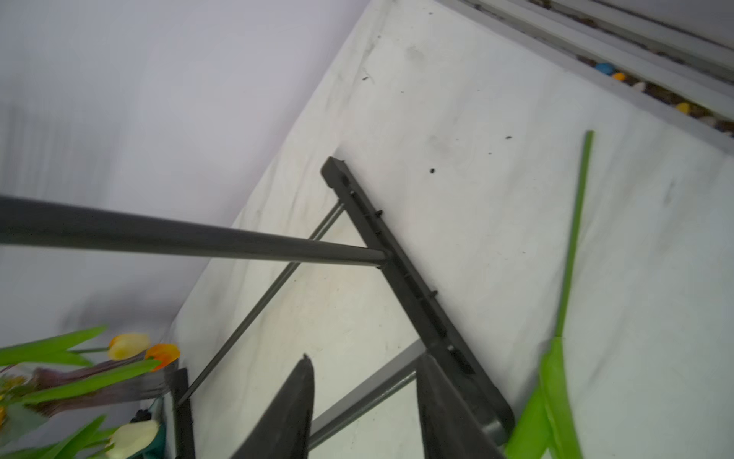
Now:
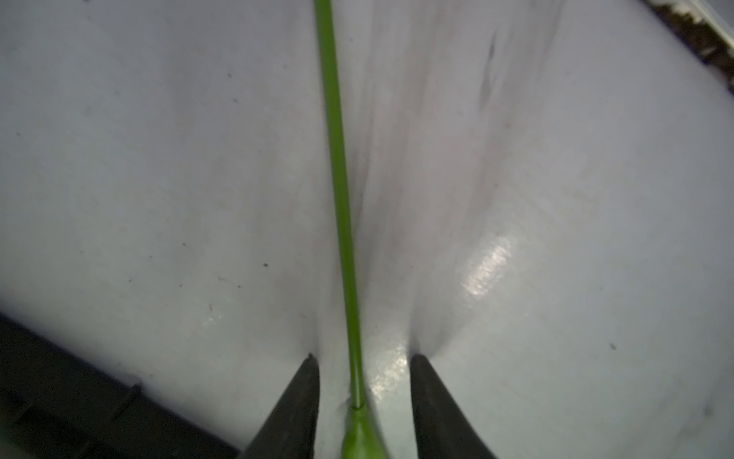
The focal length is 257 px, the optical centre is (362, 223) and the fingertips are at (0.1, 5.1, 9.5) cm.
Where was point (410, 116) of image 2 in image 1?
[620, 204]
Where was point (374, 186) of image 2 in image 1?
[593, 229]
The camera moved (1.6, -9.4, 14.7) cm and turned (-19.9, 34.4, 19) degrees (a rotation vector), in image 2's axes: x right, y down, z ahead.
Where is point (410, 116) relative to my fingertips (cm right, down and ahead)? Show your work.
Same point in image 1: (620, 204)
Lens distortion: small, but non-square pixels can throw off triangulation
Depth by eye ≈ 7.7 cm
Right of the camera ≈ 1.4 cm
Down from the camera ≈ -3.0 cm
From the fingertips = (right, down, depth) − fingertips = (1.4, -3.0, 7.7) − (0.1, 5.1, 9.5) = (1.3, -8.1, -1.8) cm
If I closed now, would that point be between the fingertips? no
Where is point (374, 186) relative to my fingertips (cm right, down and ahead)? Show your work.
Same point in image 1: (593, 229)
Lens distortion: small
Corrected for the turn = (593, 229) rotated by (19.9, -34.4, -19) degrees = (384, 106)
Shift in y = 106 − 186 = -80 px
Pixels from centre = 106 − 223 = -117 px
Depth = (focal length × move down − pixels from centre × move ahead) ÷ shift = (257 × (-9.4) − (-117) × 14.7) ÷ (-80) = (-2415.8 − (-1719.9)) ÷ (-80) = -695.9 ÷ (-80) = 8.7 cm
Right of the camera = (x − centre x) × depth ÷ focal length = (374 − 362) × 8.7 ÷ 257 = 0.4 cm
Down from the camera = (y − centre y) × depth ÷ focal length = (186 − 223) × 8.7 ÷ 257 = -1.3 cm
From the fingertips = (right, down, depth) − fingertips = (0.4, -1.3, 8.7) − (0.1, 5.1, 9.5) = (0.3, -6.4, -0.8) cm
If I closed now, would that point be between the fingertips? no
